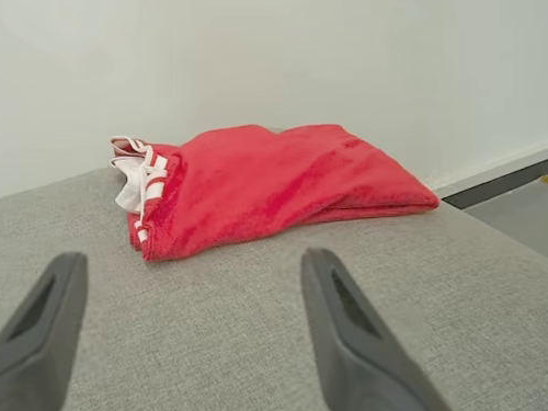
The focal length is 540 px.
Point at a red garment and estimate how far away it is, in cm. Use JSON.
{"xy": [249, 182], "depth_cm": 37.0}
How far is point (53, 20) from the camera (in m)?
0.614
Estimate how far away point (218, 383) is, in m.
0.254
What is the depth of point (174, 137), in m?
0.722
